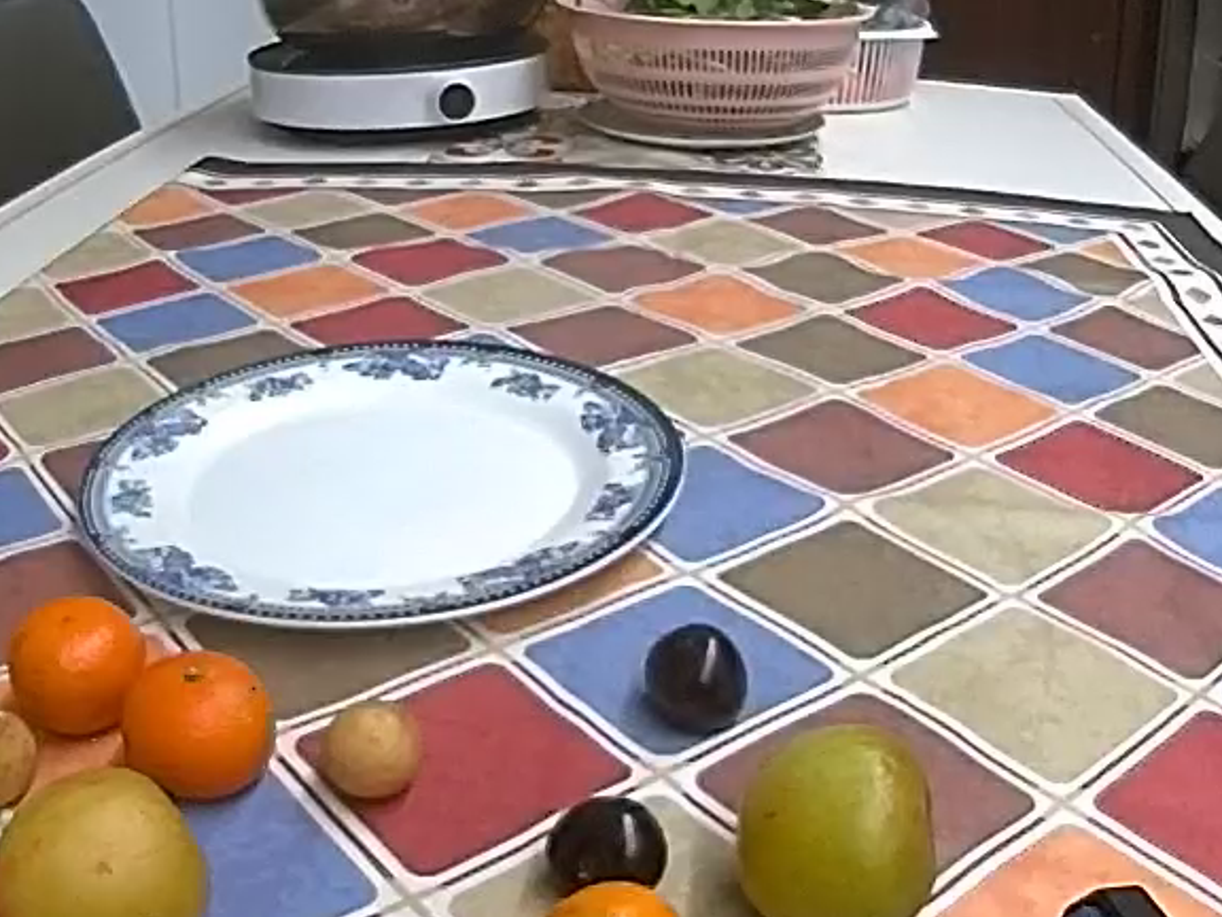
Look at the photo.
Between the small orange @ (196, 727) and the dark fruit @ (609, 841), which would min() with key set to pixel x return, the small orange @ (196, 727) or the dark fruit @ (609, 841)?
the small orange

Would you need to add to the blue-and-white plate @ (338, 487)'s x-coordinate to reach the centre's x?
yes

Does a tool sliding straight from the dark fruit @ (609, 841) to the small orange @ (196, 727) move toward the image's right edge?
no

